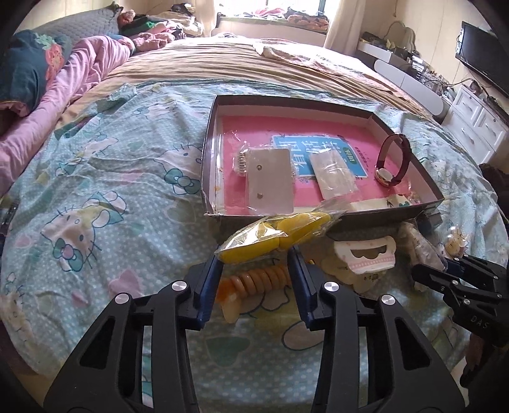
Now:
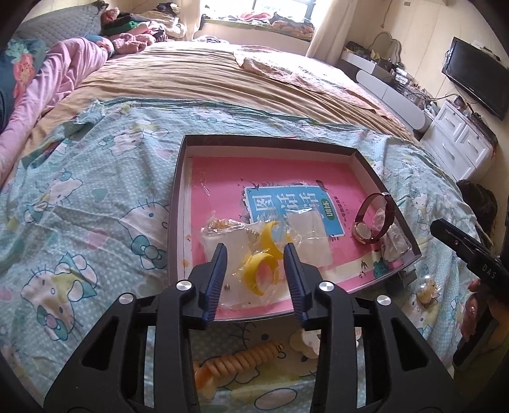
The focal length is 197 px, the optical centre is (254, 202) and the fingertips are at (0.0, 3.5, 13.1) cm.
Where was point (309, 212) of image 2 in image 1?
[330, 150]
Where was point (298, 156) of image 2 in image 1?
[320, 117]
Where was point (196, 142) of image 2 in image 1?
[227, 102]
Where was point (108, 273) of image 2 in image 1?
[139, 198]
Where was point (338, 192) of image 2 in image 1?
[358, 144]
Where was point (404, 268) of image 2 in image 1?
[429, 209]
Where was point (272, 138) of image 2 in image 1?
[295, 98]
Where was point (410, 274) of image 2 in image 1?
[436, 215]
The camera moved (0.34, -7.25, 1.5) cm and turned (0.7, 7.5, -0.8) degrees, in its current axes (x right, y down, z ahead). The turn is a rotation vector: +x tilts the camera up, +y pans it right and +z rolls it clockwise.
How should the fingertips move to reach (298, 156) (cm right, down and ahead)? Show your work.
Same point in image 1: (320, 117)
Lens distortion: too large to triangulate
Depth ~ 31.4 cm
Right of the camera ~ 7.3 cm
Down from the camera ~ -7.7 cm
Offset = (right, down, depth) - fingertips = (7.3, -7.7, 31.4) - (0.0, 3.5, 13.1) = (7.3, -11.2, 18.3) cm
Between the fingers? no
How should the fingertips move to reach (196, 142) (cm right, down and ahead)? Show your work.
Same point in image 1: (227, 102)
Lens distortion: too large to triangulate
Depth ~ 25.7 cm
Right of the camera ~ -8.0 cm
Down from the camera ~ -8.4 cm
Offset = (right, down, depth) - fingertips = (-8.0, -8.4, 25.7) - (0.0, 3.5, 13.1) = (-8.0, -11.9, 12.6) cm
Between the fingers? no
